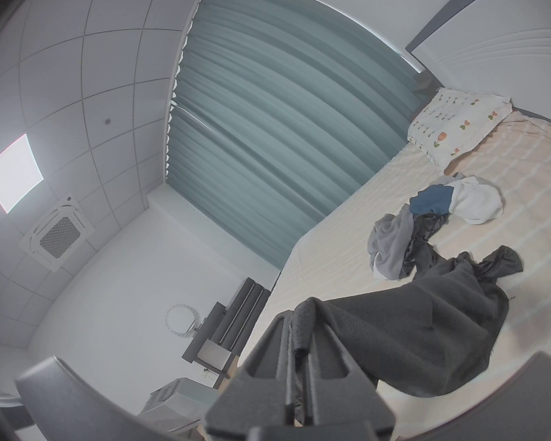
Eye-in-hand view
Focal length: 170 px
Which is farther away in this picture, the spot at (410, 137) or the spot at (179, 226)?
spot at (179, 226)

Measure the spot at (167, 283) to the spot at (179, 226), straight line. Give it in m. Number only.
1.01

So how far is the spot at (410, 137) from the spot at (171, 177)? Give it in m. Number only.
3.51

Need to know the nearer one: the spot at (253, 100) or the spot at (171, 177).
spot at (253, 100)

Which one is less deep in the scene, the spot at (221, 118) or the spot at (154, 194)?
spot at (221, 118)

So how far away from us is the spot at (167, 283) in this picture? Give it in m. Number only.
2.63

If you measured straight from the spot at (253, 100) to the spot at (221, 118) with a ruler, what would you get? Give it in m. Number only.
0.49

